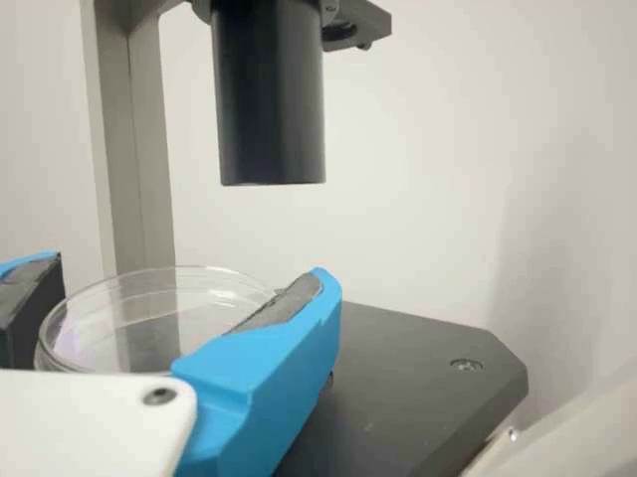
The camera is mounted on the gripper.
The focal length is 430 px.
Query: How much farther from the viewer is the spot at column 145, row 39 than the spot at column 285, row 159?
Result: approximately 10.4 centimetres
Query: Depth of the spot at column 611, row 231 from the viewer?
Result: approximately 27.2 centimetres
Query: Based on this photo, what's the distance between the spot at column 285, row 159 and the spot at column 145, row 39?
Result: approximately 16.5 centimetres
